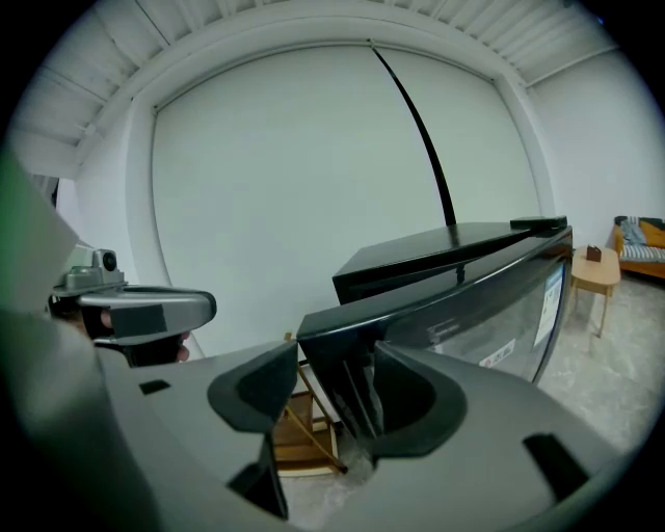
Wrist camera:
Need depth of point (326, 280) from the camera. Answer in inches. 32.1 inches
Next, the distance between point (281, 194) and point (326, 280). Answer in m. 0.495 meters
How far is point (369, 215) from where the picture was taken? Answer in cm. 79.4 centimeters
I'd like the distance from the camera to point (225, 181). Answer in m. 0.670 meters
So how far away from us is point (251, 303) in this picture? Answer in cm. 78.4 centimeters
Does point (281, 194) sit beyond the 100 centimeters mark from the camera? No
